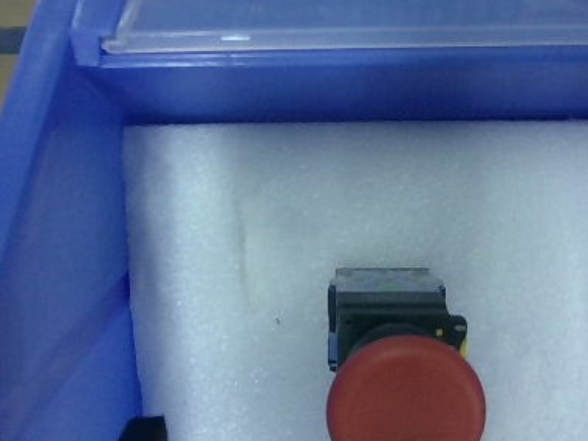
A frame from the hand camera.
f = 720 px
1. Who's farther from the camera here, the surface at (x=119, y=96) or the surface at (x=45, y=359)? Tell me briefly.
The surface at (x=119, y=96) sits farther back.
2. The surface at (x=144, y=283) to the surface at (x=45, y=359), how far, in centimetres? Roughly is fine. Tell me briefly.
roughly 6 cm
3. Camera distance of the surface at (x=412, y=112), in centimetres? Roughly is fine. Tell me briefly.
Roughly 23 cm from the viewpoint.
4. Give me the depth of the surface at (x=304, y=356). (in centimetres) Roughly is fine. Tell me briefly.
I'd say 25 cm.
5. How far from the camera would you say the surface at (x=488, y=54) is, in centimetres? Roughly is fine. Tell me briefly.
Close to 20 cm.
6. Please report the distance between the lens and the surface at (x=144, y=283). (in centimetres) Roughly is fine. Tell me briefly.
Depth: 25 cm.
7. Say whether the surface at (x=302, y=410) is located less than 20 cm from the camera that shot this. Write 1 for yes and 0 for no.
0
